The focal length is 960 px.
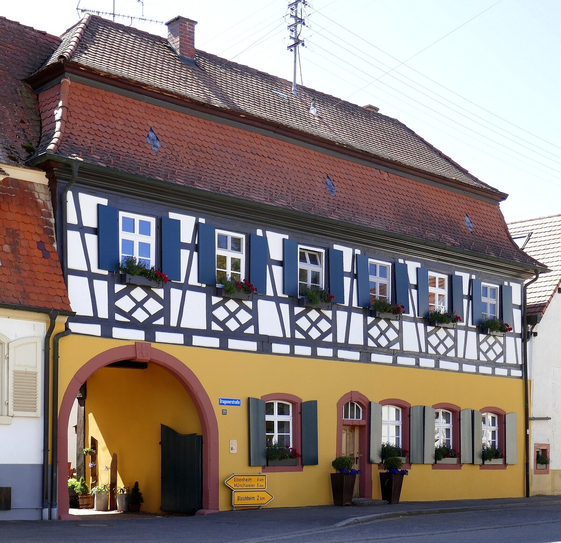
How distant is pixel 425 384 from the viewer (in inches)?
930

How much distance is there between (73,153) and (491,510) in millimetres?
11899

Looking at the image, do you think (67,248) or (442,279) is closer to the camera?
(67,248)

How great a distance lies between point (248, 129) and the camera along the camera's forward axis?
69.5 ft

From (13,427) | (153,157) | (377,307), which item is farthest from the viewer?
(377,307)

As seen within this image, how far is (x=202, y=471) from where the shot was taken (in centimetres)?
1892

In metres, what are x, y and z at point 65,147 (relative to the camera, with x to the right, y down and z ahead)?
(-3.89, -2.25, 17.41)

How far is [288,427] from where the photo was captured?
20469mm

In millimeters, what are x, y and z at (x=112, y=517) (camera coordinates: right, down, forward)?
(-3256, 4782, 18688)

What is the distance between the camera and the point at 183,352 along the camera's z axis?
1858 centimetres

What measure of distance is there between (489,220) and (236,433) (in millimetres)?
11177

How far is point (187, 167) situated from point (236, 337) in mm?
3572

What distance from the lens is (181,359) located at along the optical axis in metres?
18.6

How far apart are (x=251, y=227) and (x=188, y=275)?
204cm

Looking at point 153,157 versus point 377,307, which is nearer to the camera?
point 153,157

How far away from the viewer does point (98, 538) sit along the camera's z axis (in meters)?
13.8

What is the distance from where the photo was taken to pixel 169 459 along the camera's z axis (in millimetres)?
19703

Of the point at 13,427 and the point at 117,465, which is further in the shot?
the point at 117,465

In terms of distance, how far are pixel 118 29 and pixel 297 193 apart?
218 inches

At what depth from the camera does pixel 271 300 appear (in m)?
20.2

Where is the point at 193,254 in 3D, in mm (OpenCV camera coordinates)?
(-1725, -328, 19031)

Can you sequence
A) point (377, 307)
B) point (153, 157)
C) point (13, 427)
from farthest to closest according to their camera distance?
point (377, 307) → point (153, 157) → point (13, 427)

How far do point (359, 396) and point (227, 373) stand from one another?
3.93 meters
